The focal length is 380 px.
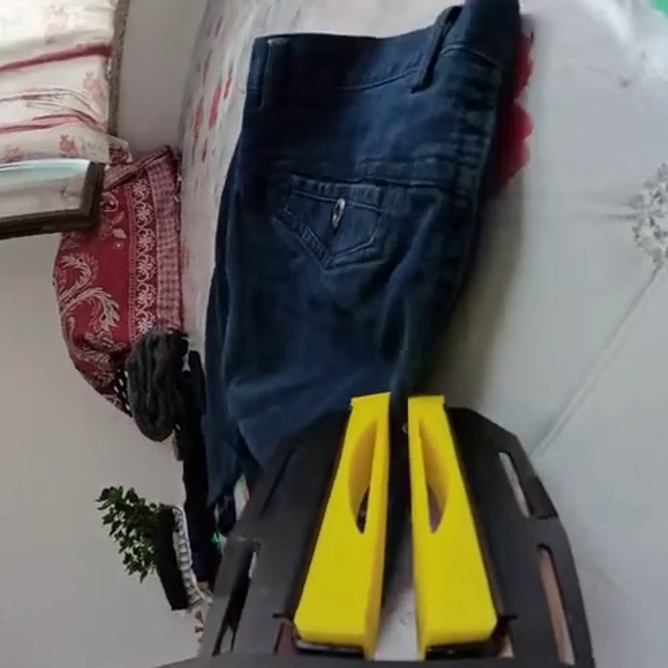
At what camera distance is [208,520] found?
1.483 m

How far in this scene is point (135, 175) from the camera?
6.990ft

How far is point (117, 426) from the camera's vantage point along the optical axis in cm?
223.4

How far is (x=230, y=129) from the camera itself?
1142mm

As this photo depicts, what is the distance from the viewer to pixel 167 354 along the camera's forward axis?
60.86 inches

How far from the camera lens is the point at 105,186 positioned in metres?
2.059

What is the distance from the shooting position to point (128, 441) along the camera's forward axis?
2229mm

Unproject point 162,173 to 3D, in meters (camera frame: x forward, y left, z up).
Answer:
(2.179, 1.068, 1.025)

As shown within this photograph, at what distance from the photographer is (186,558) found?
1386 millimetres

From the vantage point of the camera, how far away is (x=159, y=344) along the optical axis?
5.150ft
